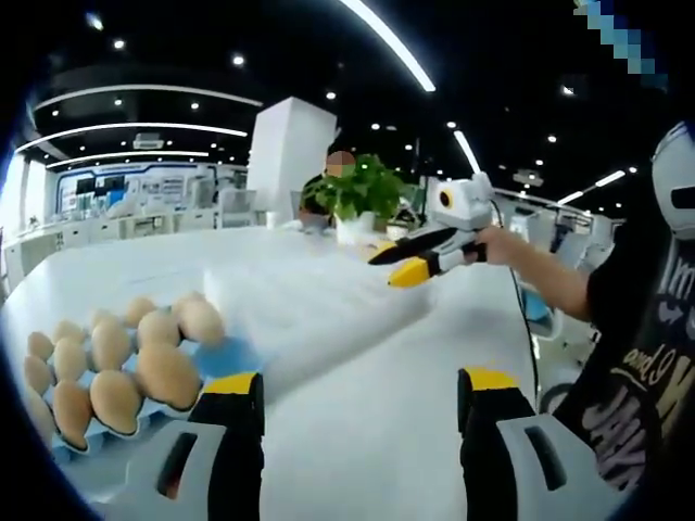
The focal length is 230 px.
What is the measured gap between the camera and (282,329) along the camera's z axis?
20.1 centimetres

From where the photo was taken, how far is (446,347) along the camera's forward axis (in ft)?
0.823

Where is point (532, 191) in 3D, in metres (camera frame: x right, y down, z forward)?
(5.257, -2.205, 5.063)

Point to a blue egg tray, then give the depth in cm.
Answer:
[230, 356], 15.2 cm

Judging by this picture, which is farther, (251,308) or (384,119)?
(384,119)

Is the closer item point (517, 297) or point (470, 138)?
point (517, 297)

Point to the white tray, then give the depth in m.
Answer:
(316,295), 0.295 m

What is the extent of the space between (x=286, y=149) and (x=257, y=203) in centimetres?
98.4

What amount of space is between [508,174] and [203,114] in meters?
7.510

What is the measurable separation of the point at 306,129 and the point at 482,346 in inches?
150.72

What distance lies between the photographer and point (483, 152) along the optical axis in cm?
427.9

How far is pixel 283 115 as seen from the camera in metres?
2.916

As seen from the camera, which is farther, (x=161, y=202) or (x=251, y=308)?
(x=161, y=202)

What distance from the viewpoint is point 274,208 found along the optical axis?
3.149m

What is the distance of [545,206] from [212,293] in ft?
24.156

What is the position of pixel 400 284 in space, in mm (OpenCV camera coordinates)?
(54, 23, 270)

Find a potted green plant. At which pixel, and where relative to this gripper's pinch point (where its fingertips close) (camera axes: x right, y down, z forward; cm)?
[358,193], offset (1.5, -28.8, 60.9)

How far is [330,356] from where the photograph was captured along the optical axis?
209 mm

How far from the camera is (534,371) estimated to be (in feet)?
0.629

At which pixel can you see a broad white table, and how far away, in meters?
(358, 434), 0.131 meters

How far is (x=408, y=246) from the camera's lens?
331mm
